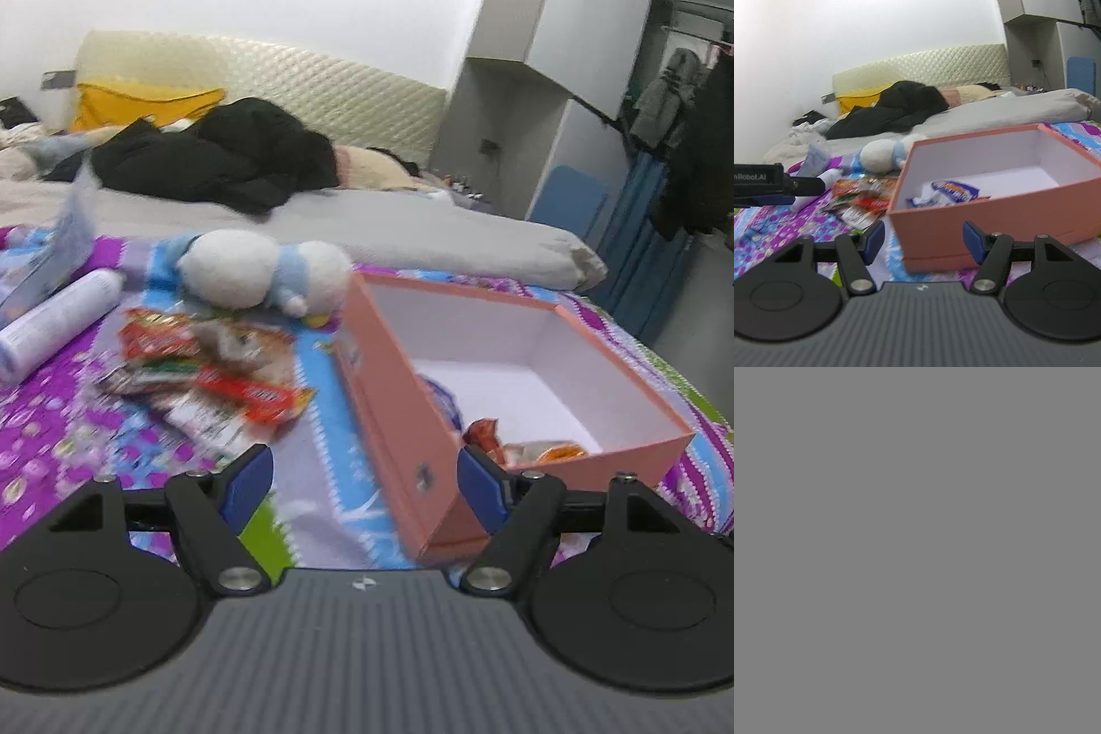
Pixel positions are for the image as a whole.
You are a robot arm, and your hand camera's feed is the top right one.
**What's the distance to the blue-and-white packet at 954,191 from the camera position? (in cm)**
42.0

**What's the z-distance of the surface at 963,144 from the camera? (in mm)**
502

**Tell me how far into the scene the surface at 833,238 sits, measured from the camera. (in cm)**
41.3

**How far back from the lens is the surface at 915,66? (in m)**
1.789

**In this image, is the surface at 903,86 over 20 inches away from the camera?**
yep

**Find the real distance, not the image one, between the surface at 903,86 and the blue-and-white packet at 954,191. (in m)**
0.827

